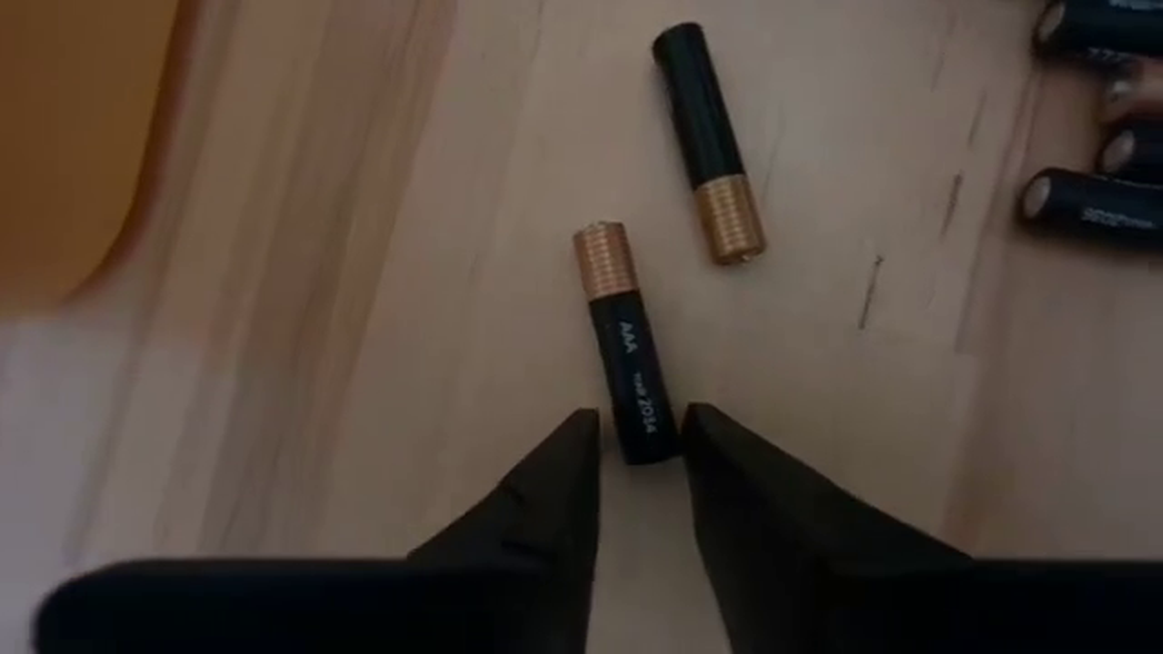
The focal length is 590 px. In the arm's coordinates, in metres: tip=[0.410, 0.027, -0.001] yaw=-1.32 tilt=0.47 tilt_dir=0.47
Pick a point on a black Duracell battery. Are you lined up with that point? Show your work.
Black Duracell battery: at (1093, 206)
Going straight down, the gripper lands at: (640, 435)
Gap right in the image ≈ 0.069 m
Gap up in the image ≈ 0.036 m
Image right, in the arm's axes = (cos(yaw), sin(yaw)) = (cos(-1.32), sin(-1.32)) = (0.248, -0.969)
Image up, in the arm's axes = (-sin(yaw), cos(yaw)) = (0.969, 0.248)
Move = gap right × image right + gap up × image up = 0.069 × (0.248, -0.969) + 0.036 × (0.969, 0.248) = (0.052, -0.058) m
Goal = tip + move = (0.410, 0.027) + (0.052, -0.058) = (0.462, -0.031) m
Distance to move = √(0.052² + (-0.058)²) = 0.078 m
Lined up (within 0.02 m)? 0.078 ≥ 0.02, so no
